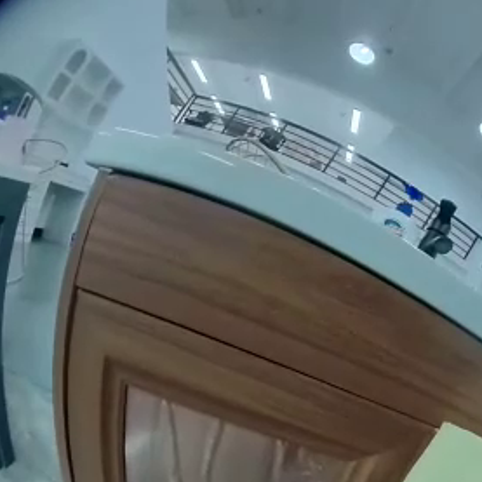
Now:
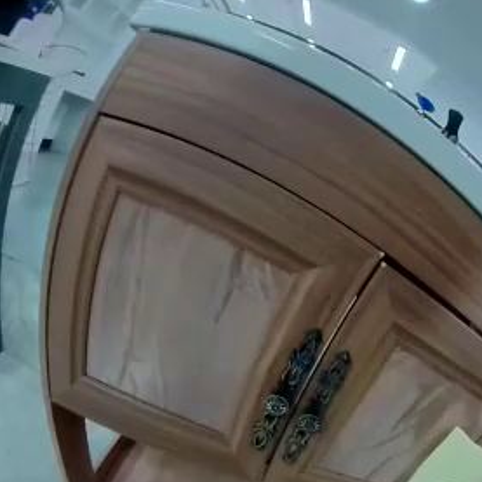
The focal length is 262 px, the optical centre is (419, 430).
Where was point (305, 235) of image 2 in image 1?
[360, 427]
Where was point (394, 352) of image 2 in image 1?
out of view
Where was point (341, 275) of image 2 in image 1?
[401, 455]
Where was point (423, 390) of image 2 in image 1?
out of view
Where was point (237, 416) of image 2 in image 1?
out of view
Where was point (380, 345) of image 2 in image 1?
out of view
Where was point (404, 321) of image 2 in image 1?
hidden
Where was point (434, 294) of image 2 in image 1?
out of view
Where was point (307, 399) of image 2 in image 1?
out of view
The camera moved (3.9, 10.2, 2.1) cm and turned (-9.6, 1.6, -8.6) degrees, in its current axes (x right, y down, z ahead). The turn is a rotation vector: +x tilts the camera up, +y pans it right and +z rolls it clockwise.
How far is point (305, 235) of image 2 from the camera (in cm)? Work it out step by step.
Same point in image 1: (360, 427)
Lens distortion: too large to triangulate
Depth ≈ 15.5 cm
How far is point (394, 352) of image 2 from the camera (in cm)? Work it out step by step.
Same point in image 1: out of view, so can't triangulate
Depth ≈ 23.8 cm
